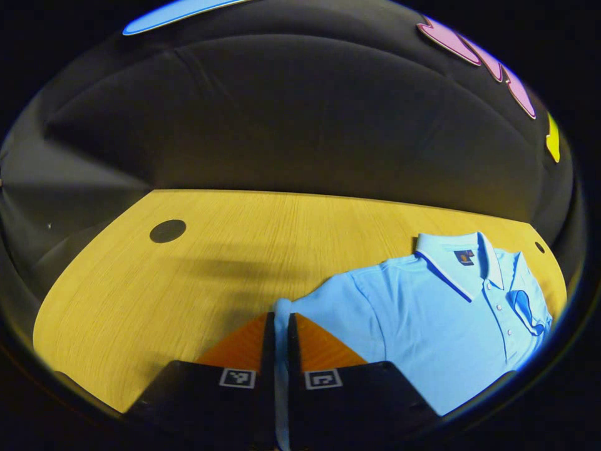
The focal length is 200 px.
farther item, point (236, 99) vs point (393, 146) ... point (393, 146)
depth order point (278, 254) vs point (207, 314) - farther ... point (278, 254)
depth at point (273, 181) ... 29.7 cm
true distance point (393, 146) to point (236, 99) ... 20.8 cm
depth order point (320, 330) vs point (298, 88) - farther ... point (298, 88)
